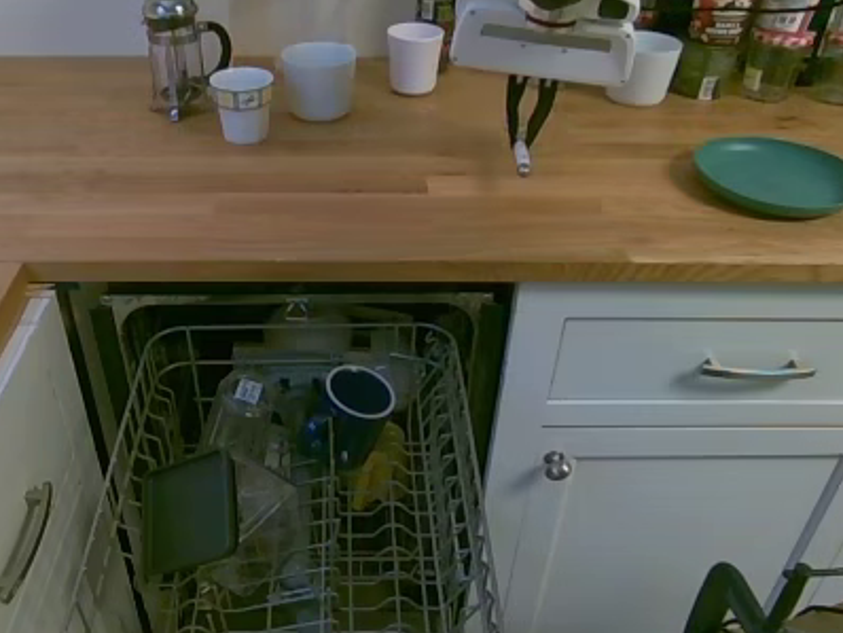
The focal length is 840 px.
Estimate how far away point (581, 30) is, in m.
0.885
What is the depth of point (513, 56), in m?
0.920
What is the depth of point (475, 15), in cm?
89.6
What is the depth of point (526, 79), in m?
0.943
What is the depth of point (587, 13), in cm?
85.5
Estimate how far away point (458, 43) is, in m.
0.921
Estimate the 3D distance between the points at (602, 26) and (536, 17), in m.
0.068
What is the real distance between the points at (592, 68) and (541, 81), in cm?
5.6
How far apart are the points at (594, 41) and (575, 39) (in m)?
0.020
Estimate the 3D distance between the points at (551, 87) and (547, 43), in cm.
5.6
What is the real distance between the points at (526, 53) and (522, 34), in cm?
2.1
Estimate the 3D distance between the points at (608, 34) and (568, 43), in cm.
4.2
